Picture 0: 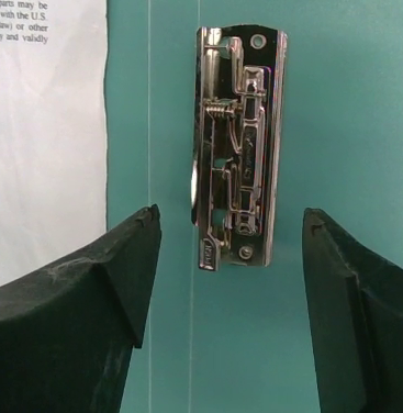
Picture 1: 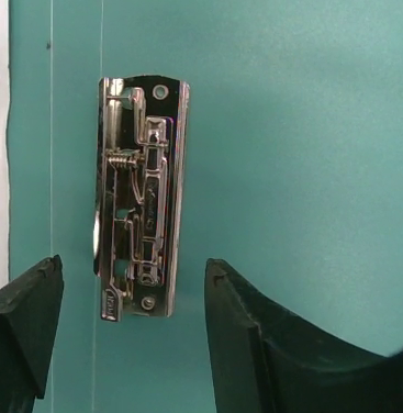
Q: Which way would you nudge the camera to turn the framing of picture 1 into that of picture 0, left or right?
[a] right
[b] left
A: [b] left
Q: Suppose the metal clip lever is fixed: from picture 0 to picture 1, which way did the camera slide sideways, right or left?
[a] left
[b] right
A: [b] right
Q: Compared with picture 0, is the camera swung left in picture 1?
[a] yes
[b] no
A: [b] no
